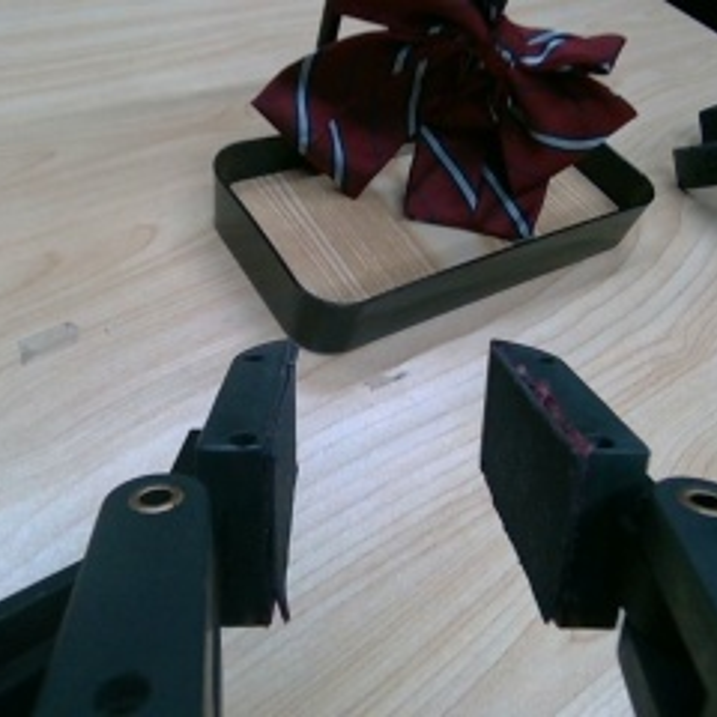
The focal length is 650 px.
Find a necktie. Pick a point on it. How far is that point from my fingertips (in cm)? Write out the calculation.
Where the fingertips would meet: at (388, 396), depth ≈ 11.2 cm
Necktie: at (461, 82), depth ≈ 26.0 cm
Ahead = object depth - fingertip depth = 26.0 - 11.2 = 14.8 cm
Right of the fingertips ≈ 4.4 cm
Down from the fingertips ≈ -11.8 cm
Distance = √(ahead² + right² + down²) = √(14.8² + 4.4² + (-11.8)²) = 19.4 cm
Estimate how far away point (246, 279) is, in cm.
26.9
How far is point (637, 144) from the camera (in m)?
0.391
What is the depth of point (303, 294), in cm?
23.0
